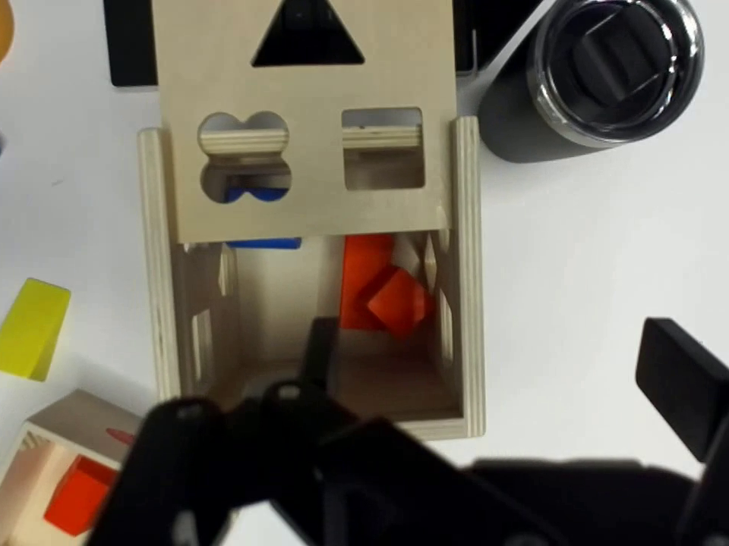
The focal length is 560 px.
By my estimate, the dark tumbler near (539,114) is 9.8 inches from the camera.
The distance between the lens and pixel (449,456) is 15.6 inches.
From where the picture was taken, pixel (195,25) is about 9.0 inches away.
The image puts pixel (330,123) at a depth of 9.3 inches.
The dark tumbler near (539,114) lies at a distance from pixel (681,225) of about 8.0 inches.
